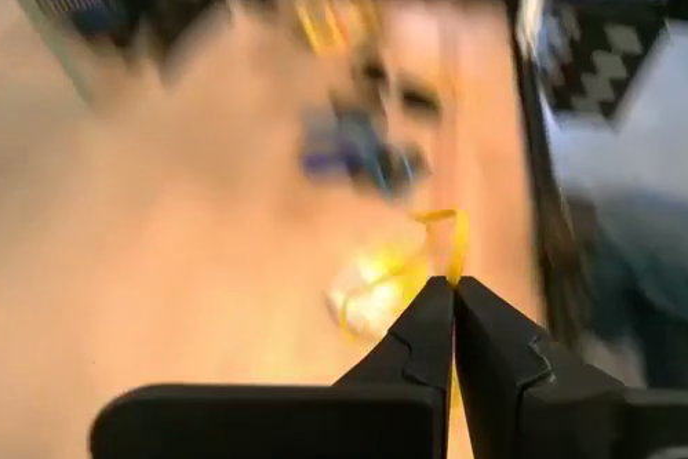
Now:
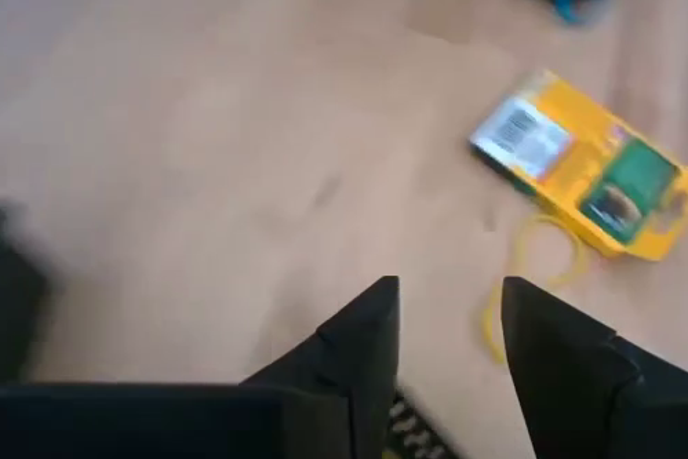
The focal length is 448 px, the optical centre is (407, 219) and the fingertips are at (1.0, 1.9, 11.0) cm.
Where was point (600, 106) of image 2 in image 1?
[418, 254]
